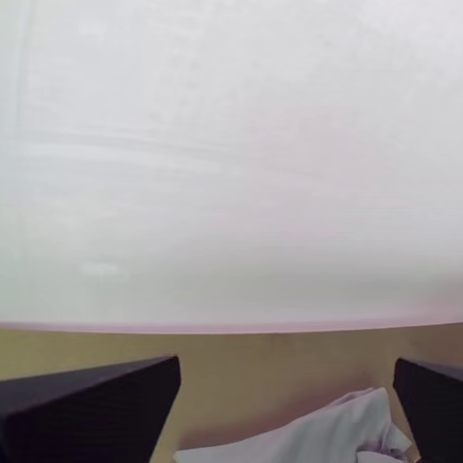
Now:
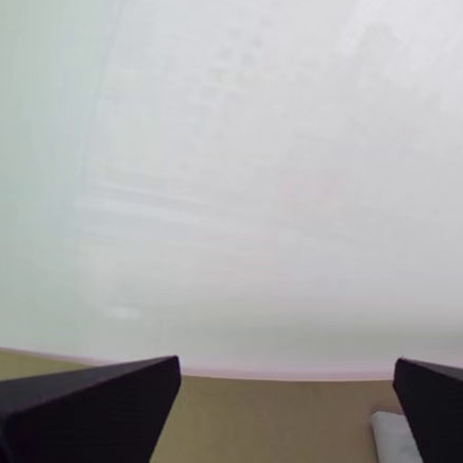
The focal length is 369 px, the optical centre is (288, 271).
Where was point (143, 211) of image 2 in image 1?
[85, 153]
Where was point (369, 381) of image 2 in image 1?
[345, 331]
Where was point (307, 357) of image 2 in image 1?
[281, 307]
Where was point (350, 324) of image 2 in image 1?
[327, 271]
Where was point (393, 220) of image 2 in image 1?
[373, 154]
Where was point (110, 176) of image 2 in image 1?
[46, 117]
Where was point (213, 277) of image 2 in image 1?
[170, 224]
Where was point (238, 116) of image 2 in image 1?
[189, 34]
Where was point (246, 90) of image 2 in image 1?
[198, 5]
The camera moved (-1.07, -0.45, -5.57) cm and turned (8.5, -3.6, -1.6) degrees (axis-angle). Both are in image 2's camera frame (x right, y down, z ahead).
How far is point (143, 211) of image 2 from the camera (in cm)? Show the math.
Match in image 1: (85, 153)
Lens distortion: too large to triangulate
Estimated depth: about 36.8 cm
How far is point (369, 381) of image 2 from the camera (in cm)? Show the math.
Match in image 1: (345, 331)
Lens distortion: too large to triangulate
Estimated depth: about 68.3 cm
